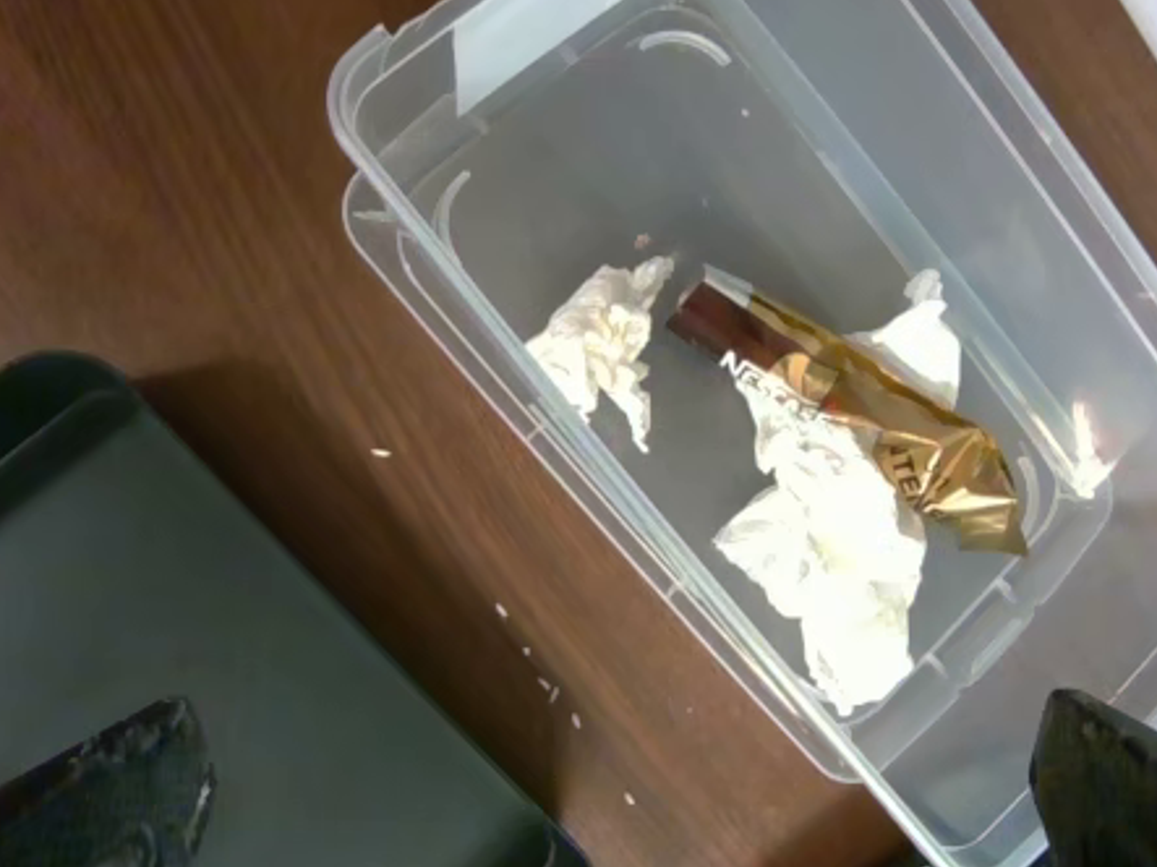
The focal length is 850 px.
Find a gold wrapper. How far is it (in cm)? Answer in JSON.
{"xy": [936, 453], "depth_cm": 32.8}
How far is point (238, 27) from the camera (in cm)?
32.1
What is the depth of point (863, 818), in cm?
36.8
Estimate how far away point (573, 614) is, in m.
0.343
